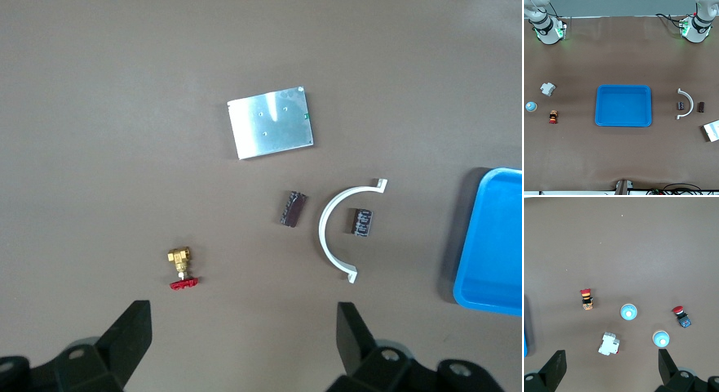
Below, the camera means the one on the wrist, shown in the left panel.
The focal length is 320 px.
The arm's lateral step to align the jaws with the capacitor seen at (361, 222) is seven inches to the right.
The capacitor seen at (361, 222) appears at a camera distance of twenty-two inches.
